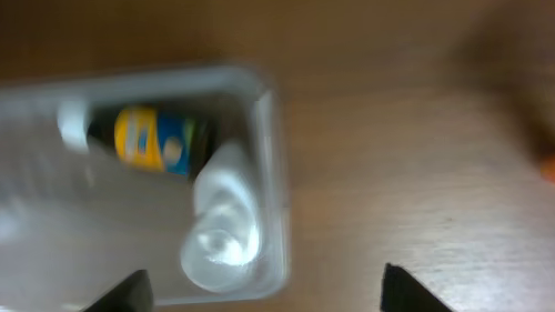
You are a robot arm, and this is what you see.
Question: Which way along the image's horizontal axis does the container located at (36, 220) need to go to meet the white bottle? Reply with left or right.
Answer: Right

Question: Destination is the container located at (36, 220). Moving the white bottle there: closer to the camera or farther from the camera?
Answer: Farther

